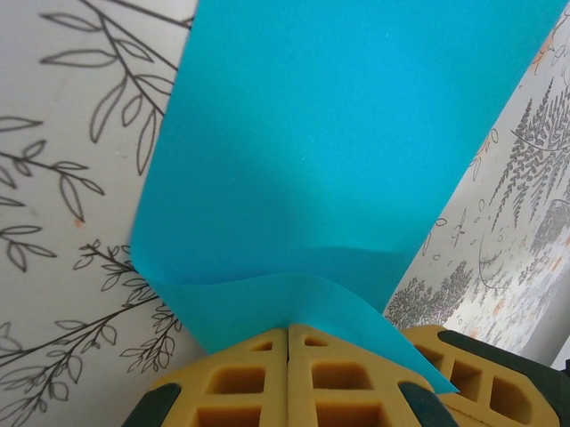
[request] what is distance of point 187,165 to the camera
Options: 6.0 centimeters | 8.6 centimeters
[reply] 6.0 centimeters
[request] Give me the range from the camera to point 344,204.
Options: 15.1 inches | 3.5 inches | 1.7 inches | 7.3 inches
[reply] 3.5 inches
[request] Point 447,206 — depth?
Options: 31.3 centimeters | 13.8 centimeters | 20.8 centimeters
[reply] 13.8 centimeters
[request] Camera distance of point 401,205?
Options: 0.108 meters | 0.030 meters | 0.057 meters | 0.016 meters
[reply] 0.108 meters
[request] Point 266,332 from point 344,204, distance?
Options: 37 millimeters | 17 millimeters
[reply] 37 millimeters
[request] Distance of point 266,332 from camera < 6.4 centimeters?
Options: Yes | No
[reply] No
